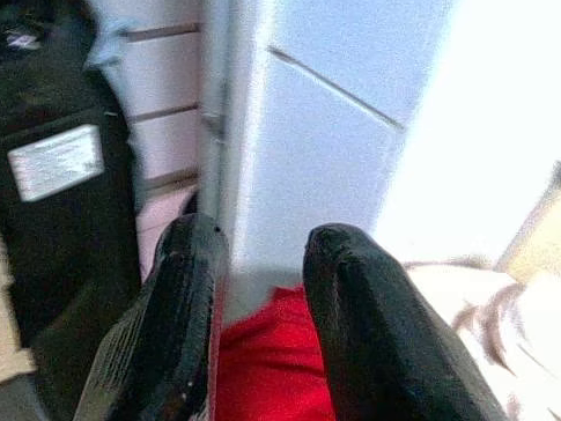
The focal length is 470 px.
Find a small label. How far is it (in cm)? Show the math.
Pixel: (50, 164)
Endpoints: (15, 178), (99, 149)
Span in the image = √((99 - 15)² + (178 - 149)²) = 89 px
Real span ≈ 7.1 cm
Depth = focal length × real span / span in the image = 470 × 7.1 / 89 = 37.5 cm
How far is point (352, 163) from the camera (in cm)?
27.9
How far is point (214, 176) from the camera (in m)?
0.426
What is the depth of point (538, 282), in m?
0.317
